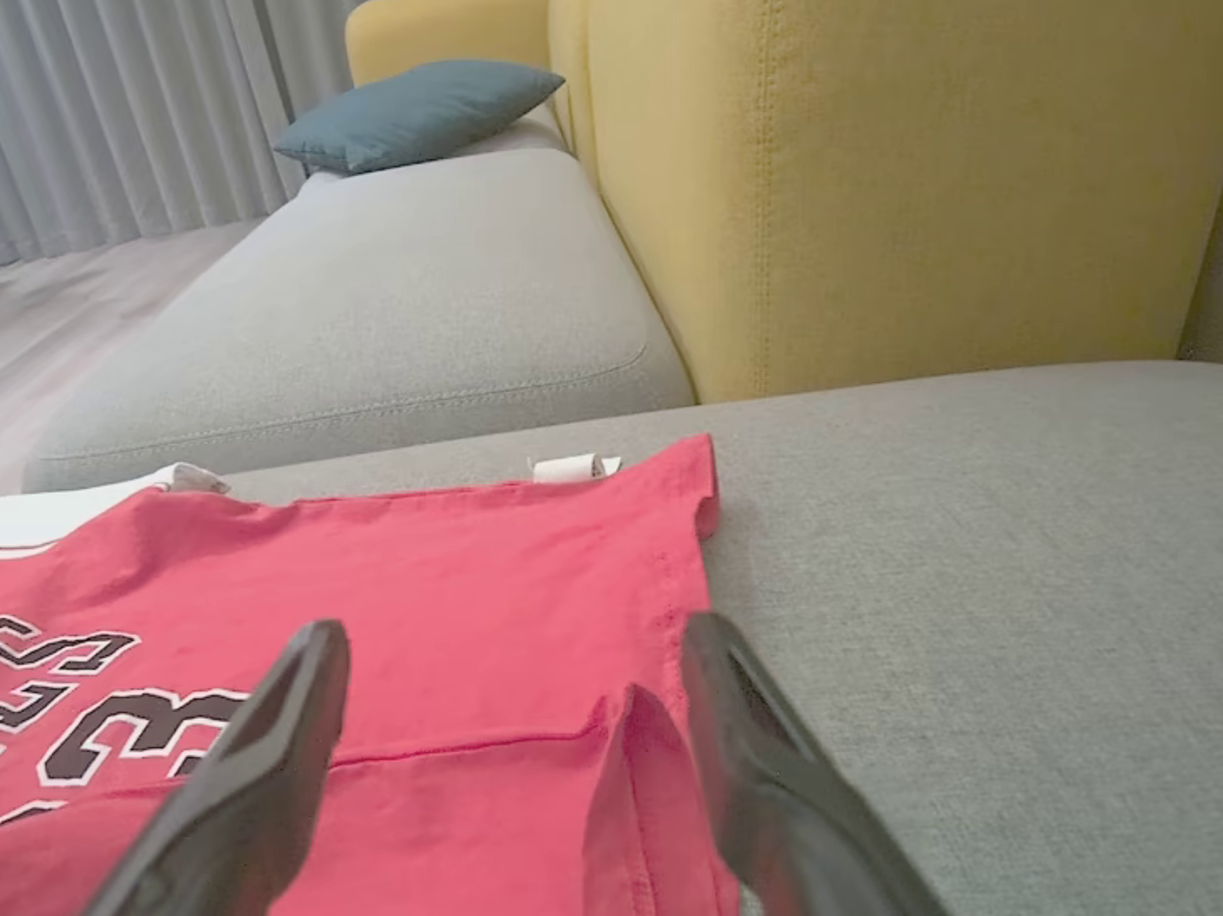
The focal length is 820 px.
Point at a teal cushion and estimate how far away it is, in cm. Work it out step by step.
Pixel: (416, 114)
Edges: (296, 158), (547, 70)
Size in pixels = sqrt((547 - 296)^2 + (158 - 70)^2) = 266 px
Actual size: about 54.2 cm
Depth = focal length * actual size / size in pixels = 820 * 54.2 / 266 = 167.1 cm
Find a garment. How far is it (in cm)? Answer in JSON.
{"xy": [14, 684], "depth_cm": 30.7}
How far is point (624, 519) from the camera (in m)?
0.319
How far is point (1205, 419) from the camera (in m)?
0.359
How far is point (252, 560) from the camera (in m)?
0.356
